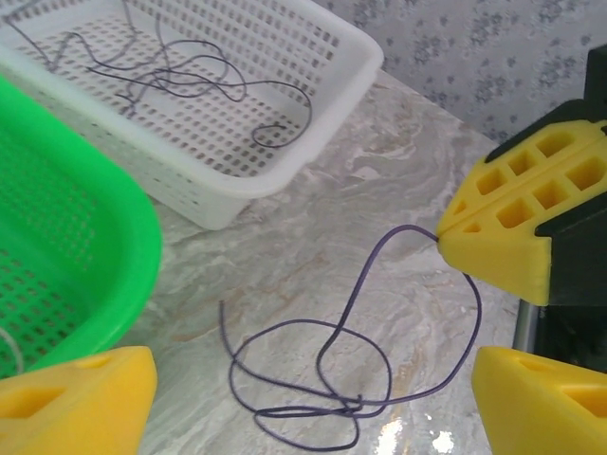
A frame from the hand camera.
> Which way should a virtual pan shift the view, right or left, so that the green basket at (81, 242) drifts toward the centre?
left
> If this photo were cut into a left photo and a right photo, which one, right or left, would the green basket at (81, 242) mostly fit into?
left
